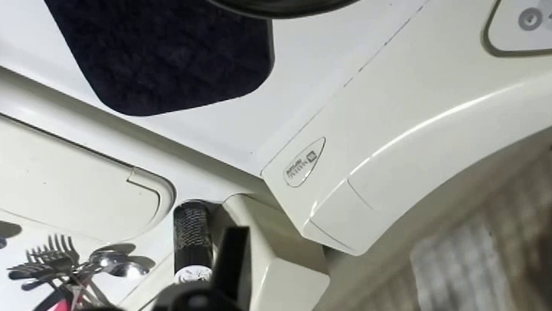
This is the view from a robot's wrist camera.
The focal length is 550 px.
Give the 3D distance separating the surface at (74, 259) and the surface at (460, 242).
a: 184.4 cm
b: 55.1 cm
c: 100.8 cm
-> b
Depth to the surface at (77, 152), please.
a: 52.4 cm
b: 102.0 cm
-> a
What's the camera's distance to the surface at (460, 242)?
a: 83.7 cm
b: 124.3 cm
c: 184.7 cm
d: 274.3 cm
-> a
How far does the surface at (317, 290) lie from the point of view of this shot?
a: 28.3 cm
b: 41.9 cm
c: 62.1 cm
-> c
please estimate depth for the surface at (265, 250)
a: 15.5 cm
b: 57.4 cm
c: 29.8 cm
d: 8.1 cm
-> b
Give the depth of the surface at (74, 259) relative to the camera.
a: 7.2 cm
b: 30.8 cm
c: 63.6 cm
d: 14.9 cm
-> c
